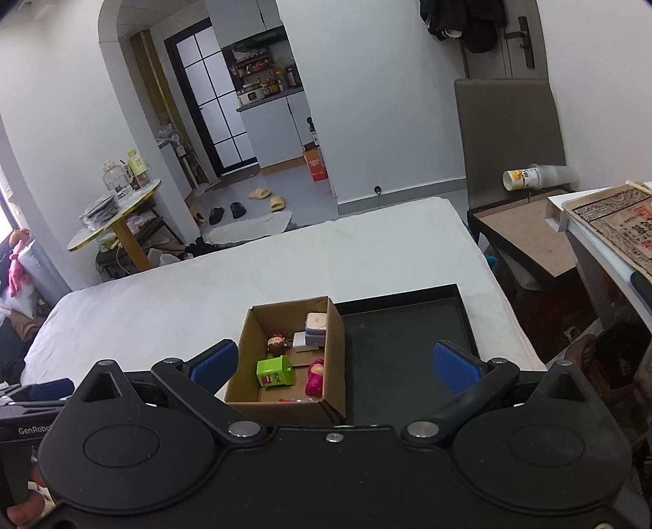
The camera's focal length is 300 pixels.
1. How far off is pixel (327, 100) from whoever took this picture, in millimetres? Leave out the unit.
1506
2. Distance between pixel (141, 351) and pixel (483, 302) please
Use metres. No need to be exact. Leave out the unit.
0.83
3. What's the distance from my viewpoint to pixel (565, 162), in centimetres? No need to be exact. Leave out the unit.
78
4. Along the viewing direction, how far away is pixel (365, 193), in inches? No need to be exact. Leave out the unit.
74
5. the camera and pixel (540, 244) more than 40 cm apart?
Yes.
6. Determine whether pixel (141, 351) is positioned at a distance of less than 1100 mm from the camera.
Yes.
